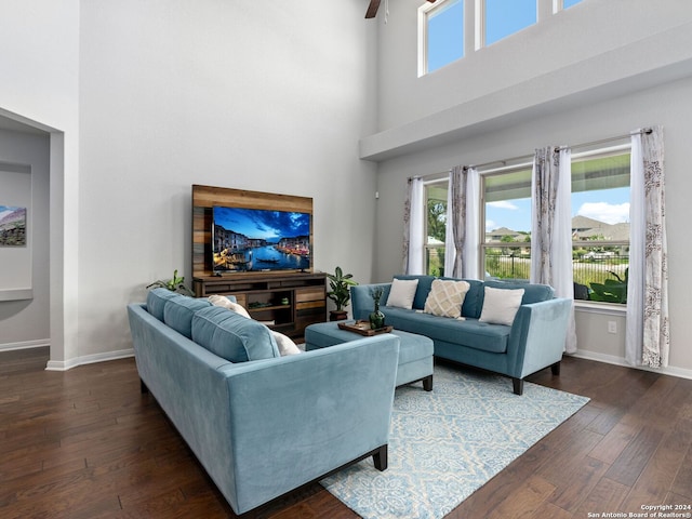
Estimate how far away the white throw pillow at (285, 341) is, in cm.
196.5
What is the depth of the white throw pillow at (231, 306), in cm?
284.4
